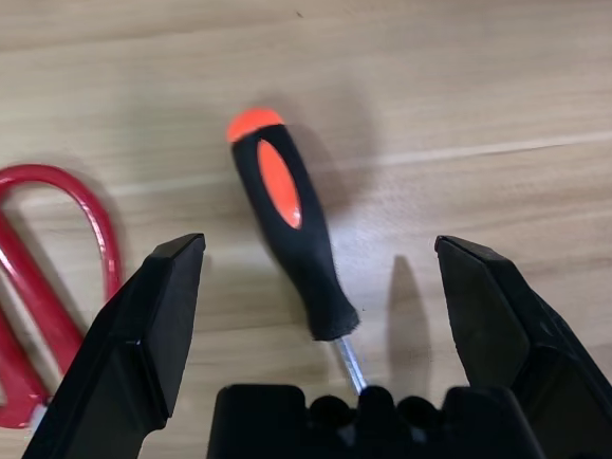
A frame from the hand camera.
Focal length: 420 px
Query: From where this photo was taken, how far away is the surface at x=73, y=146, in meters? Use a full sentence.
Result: The surface at x=73, y=146 is at a depth of 0.164m.
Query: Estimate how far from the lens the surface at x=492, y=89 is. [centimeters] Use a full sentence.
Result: The distance from the camera to the surface at x=492, y=89 is 16.9cm.
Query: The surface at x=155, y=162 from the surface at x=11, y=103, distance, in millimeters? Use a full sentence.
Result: Between the surface at x=155, y=162 and the surface at x=11, y=103, the distance is 67mm.
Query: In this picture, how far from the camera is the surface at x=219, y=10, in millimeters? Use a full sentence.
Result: The depth of the surface at x=219, y=10 is 174mm.
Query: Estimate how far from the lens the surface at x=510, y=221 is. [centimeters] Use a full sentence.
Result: The z-distance from the camera to the surface at x=510, y=221 is 16.1cm.
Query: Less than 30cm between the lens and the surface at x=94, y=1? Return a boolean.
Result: true
